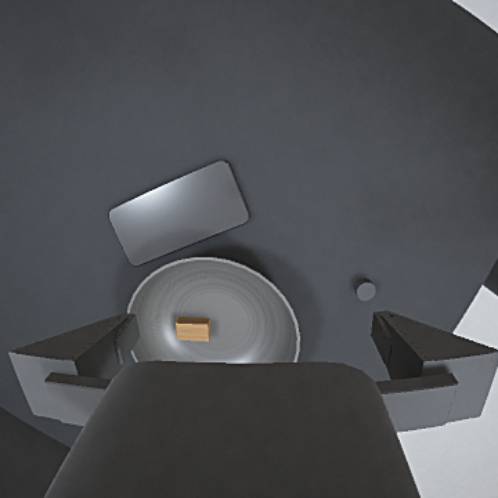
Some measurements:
The approach depth from the fingertips to the phone is about 24.3 cm.
The approach depth from the fingertips to the bowl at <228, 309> is about 24.6 cm.
The approach depth from the fingertips to the cap is about 23.5 cm.
The approach depth from the fingertips to the block is about 22.8 cm.
The approach depth from the fingertips to the point at <4, 192> is about 25.1 cm.
The approach depth from the fingertips to the point at <179, 103> is about 25.2 cm.
